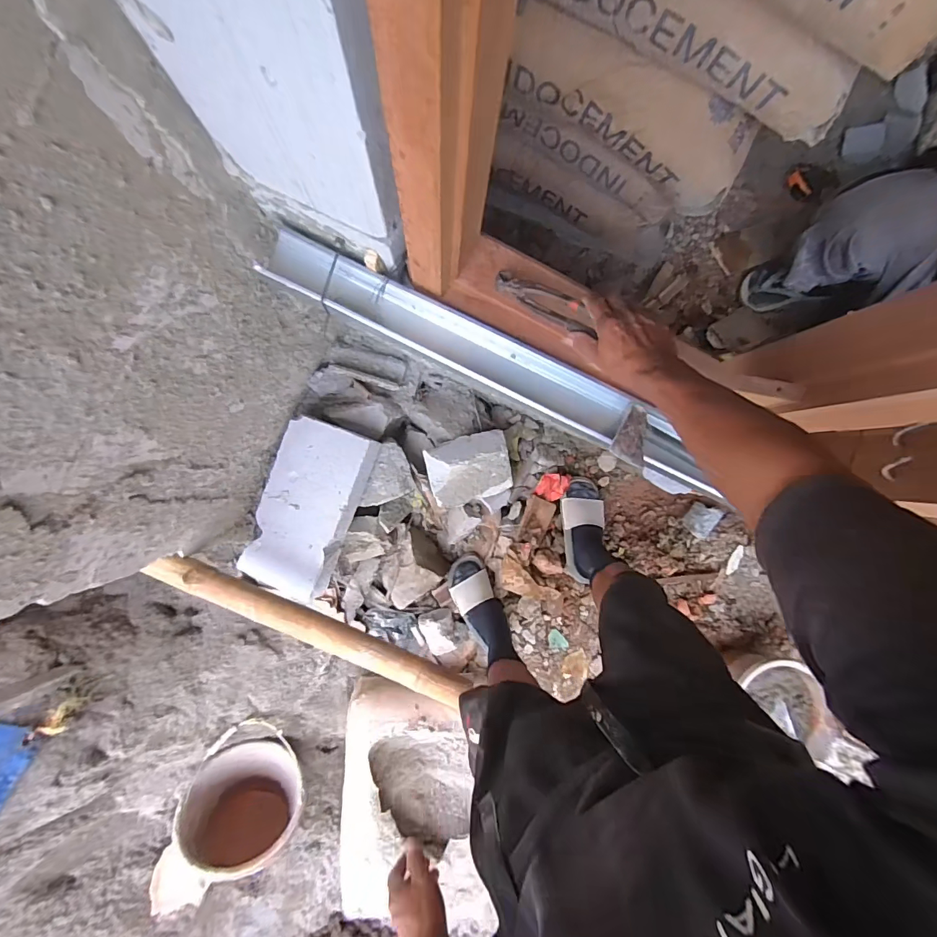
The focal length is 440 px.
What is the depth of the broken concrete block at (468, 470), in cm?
105.7
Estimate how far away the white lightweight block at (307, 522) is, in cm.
99.7
